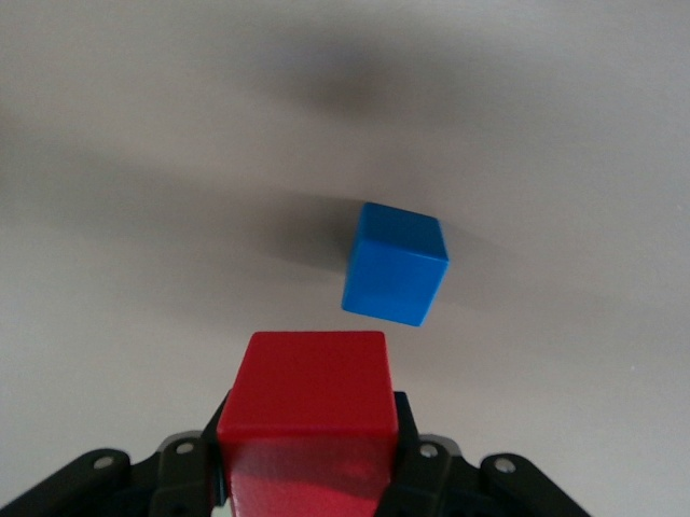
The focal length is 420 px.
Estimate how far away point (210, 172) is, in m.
0.256
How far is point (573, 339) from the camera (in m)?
0.303
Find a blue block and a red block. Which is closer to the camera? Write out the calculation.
Blue block: at (395, 264), depth ~ 22.6 cm
Red block: at (306, 397), depth ~ 13.1 cm
Compare the depths: 13.1 < 22.6
Closer: red block
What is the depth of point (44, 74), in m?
0.233
